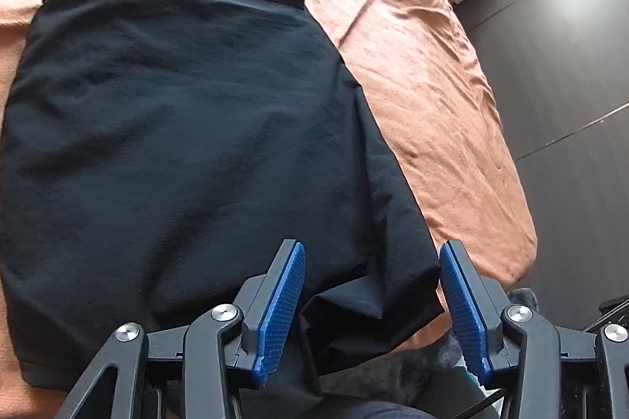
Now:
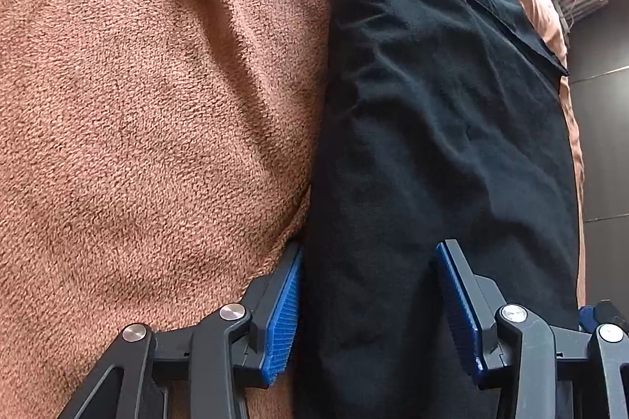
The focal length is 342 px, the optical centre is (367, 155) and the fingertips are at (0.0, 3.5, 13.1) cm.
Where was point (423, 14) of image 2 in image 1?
[58, 19]
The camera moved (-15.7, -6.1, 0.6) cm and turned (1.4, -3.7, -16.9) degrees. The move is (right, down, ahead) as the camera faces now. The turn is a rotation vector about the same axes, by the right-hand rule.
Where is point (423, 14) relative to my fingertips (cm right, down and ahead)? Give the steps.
Match in image 1: (58, 19)
Lens distortion: too large to triangulate
Depth ≈ 13.8 cm
Right of the camera ≈ 2.4 cm
Down from the camera ≈ -6.1 cm
From the fingertips = (right, down, depth) - fingertips = (2.4, -6.1, 13.8) - (0.0, 3.5, 13.1) = (2.4, -9.6, 0.7) cm
Between the fingers? no
